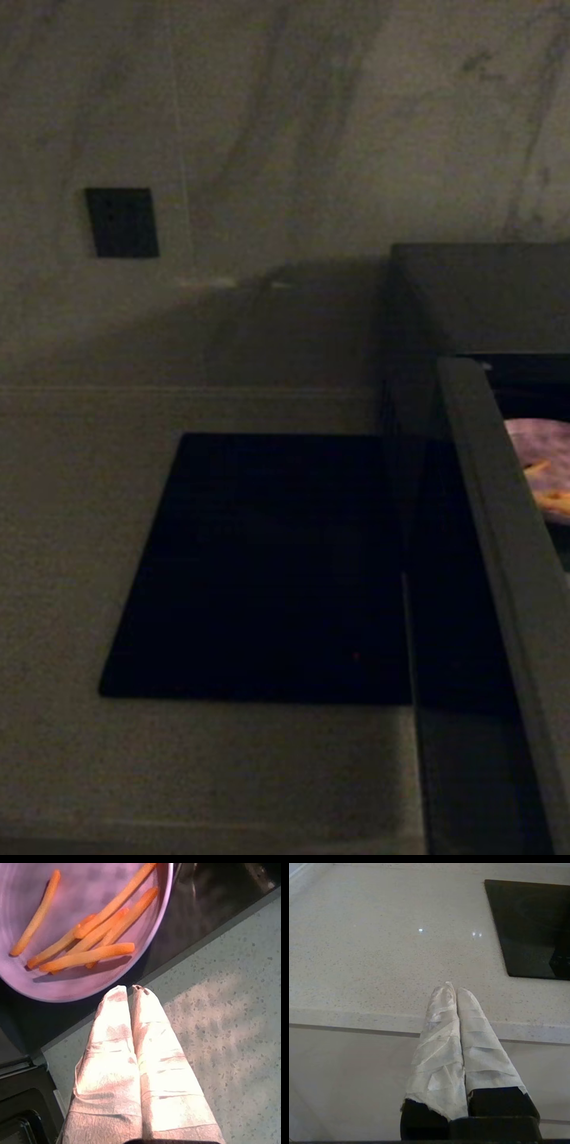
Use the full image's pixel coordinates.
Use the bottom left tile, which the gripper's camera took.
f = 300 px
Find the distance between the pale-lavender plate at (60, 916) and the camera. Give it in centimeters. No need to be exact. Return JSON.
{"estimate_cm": 27}
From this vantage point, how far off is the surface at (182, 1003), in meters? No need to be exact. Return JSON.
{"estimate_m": 0.30}
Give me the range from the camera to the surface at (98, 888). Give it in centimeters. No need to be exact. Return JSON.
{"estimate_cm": 26}
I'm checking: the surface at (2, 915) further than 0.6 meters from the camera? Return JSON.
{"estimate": false}
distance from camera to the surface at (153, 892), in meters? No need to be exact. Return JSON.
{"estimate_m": 0.24}
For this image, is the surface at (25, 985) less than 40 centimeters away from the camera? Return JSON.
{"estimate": true}
